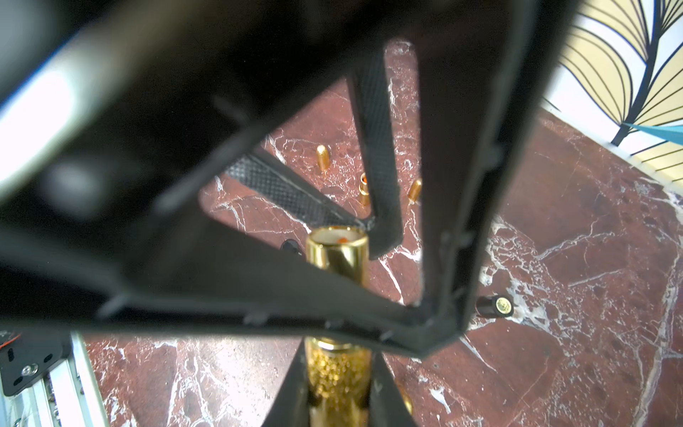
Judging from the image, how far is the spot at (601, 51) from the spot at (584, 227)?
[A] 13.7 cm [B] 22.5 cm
[B] 22.5 cm
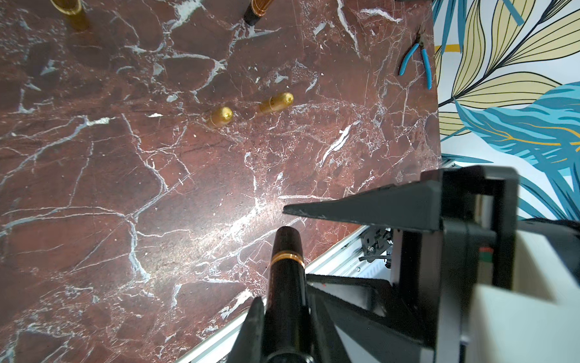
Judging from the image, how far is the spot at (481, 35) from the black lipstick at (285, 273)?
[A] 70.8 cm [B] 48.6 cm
[A] 70.8 cm
